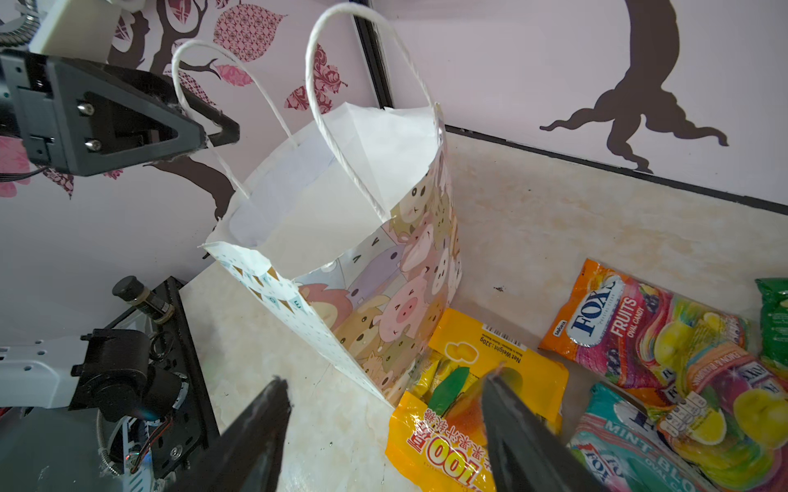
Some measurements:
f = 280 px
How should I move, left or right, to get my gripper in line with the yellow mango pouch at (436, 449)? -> Right for the yellow mango pouch at (436, 449).
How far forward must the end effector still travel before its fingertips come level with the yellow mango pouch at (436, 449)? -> Close to 3.5 in.
